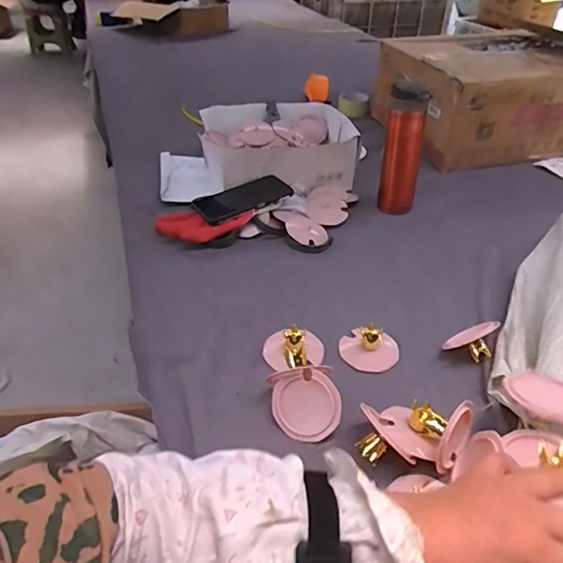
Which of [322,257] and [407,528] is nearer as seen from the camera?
[407,528]

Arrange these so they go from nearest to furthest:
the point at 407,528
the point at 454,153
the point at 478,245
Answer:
the point at 407,528
the point at 478,245
the point at 454,153

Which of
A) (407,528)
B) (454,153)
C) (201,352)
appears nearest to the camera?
(407,528)

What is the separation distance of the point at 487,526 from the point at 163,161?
2.894ft

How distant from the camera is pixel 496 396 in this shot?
0.562 m

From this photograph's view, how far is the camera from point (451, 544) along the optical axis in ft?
1.053

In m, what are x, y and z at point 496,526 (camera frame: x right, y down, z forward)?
(0.139, 0.158, 0.320)

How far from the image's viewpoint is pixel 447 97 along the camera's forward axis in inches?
39.44

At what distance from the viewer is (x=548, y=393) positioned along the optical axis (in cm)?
49.0

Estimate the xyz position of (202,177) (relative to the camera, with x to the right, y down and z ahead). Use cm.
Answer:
(-15.5, -20.4, 96.6)

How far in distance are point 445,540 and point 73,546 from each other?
0.735 ft

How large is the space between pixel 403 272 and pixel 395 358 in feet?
0.566

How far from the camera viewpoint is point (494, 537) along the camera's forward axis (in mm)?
316

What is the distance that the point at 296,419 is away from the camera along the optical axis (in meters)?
0.530

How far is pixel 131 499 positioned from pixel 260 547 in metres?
0.084

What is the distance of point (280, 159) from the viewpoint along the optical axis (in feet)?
2.929

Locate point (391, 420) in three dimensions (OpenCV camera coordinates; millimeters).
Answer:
(118, 149, 533)

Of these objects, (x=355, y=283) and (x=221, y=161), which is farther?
(x=221, y=161)

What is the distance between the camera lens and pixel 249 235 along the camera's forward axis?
837mm

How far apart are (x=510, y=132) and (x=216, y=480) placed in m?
1.005

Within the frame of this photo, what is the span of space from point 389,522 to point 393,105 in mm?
699

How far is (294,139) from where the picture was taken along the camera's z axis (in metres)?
1.006

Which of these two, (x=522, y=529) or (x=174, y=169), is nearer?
(x=522, y=529)
